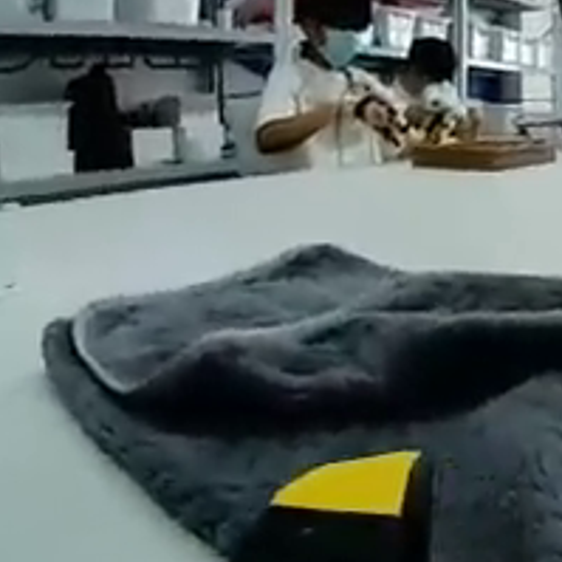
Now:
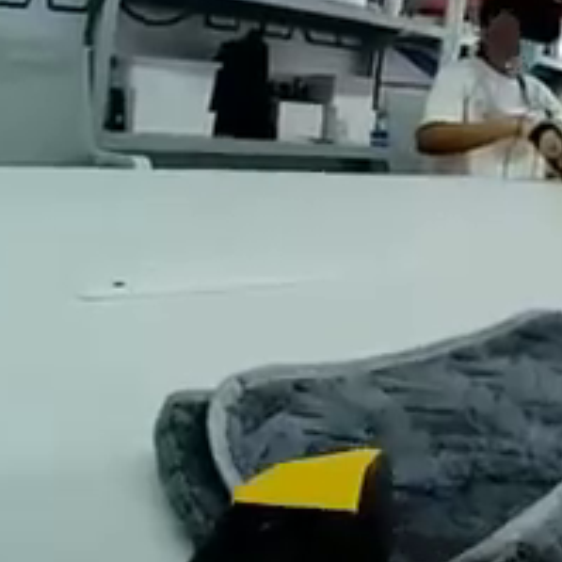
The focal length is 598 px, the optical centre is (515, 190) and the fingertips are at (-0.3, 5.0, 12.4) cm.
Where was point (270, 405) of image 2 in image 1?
[114, 319]
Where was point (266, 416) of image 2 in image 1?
[112, 326]
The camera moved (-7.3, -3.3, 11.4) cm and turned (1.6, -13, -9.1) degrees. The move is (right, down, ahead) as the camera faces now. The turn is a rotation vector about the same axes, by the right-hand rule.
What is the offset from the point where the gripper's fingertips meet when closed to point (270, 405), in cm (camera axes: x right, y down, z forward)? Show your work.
In image 1: (114, 319)
Lens distortion: large, but it has little effect on this depth
With the camera's turn undone = (114, 319) rotated by (-1.6, 13, 9.1) degrees = (271, 273)
Parallax in y = 273 - 405 = -132 px
Pixels from centre = 273 - 190 = 83 px
Depth = (focal length * move down - pixels from centre * move ahead) / parallax = (598 * (-3.3) - 83 * 11.4) / (-132) = (-1973.4 - 946.2) / (-132) = -2919.6 / (-132) = 22.1 cm
Right of the camera ≈ -10.1 cm
Down from the camera ≈ 8.9 cm
From the fingertips = (right, down, depth) - fingertips = (-10.1, 8.9, 22.1) - (-0.3, 5.0, 12.4) = (-9.8, 3.9, 9.7) cm
Between the fingers? no
